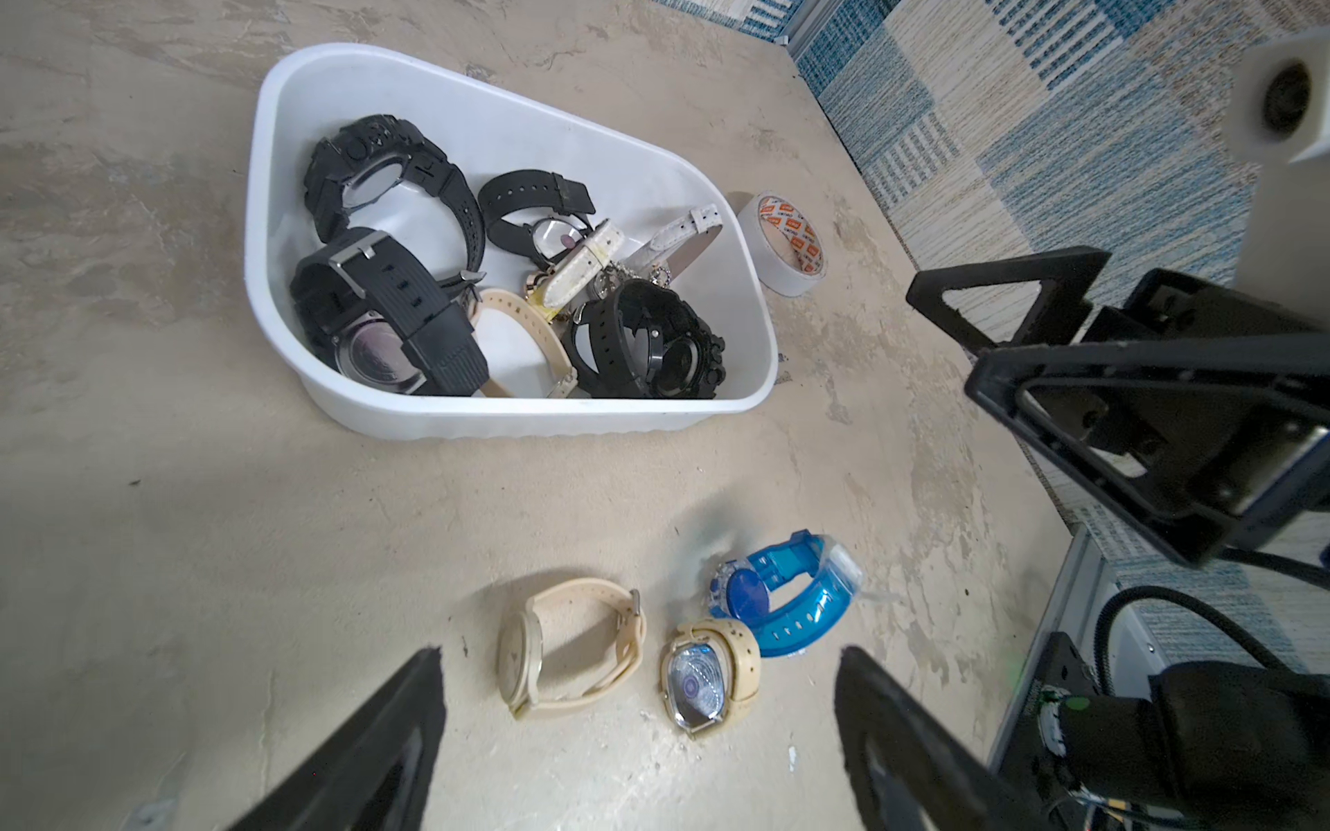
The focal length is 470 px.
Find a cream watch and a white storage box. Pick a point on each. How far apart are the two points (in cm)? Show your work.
Cream watch: pixel (519, 636), depth ~ 18.2 cm
White storage box: pixel (330, 84), depth ~ 19.3 cm
Offset in the image plane ~ 22.5 cm
Depth offset = 19.3 - 18.2 = 1.1 cm
Straight-line distance = sqrt(offset in the image plane**2 + depth offset**2) = sqrt(22.5**2 + 1.1**2) = 22.5 cm
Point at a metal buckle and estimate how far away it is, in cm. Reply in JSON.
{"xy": [362, 246], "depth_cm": 15.8}
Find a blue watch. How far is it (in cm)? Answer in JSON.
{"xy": [787, 627], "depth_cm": 20.6}
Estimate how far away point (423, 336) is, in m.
0.16
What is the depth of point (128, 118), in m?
0.20
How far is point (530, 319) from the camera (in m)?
0.26
